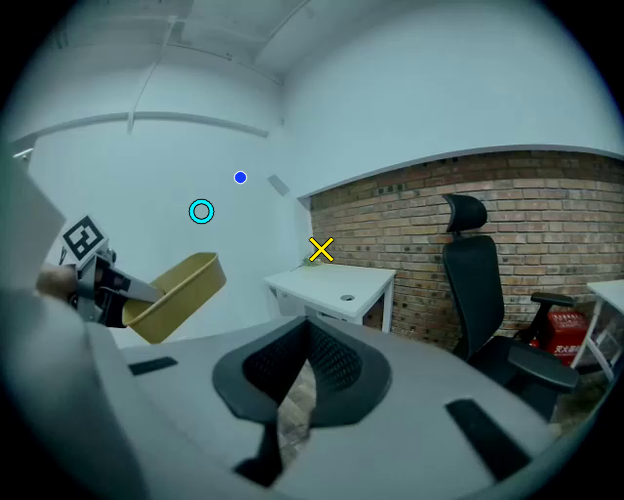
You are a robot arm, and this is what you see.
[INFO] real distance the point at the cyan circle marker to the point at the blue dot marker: 44.0 centimeters.
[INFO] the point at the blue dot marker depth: 112.6 centimeters.
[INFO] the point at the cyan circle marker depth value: 92.6 centimeters.
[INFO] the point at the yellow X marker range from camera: 143.3 centimeters.
